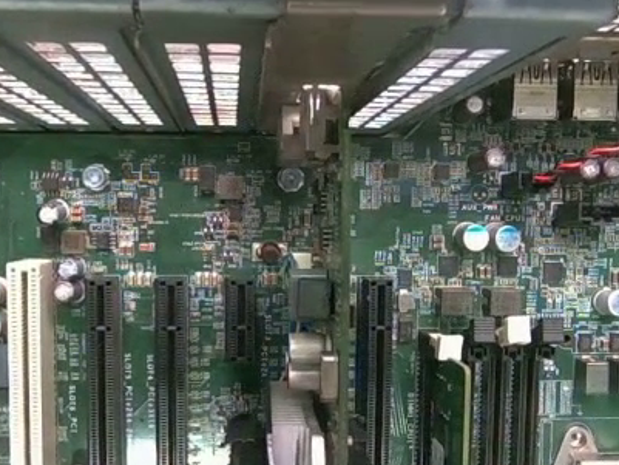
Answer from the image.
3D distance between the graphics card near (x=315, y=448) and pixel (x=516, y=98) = 4.5 inches
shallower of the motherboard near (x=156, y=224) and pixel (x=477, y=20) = pixel (x=477, y=20)
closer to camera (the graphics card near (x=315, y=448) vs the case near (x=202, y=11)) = the case
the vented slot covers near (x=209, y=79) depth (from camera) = 4.5 inches
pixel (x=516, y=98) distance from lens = 7.0 inches
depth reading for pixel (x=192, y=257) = 7.2 inches
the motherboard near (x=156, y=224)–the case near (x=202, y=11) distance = 4.4 inches
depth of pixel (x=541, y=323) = 7.1 inches
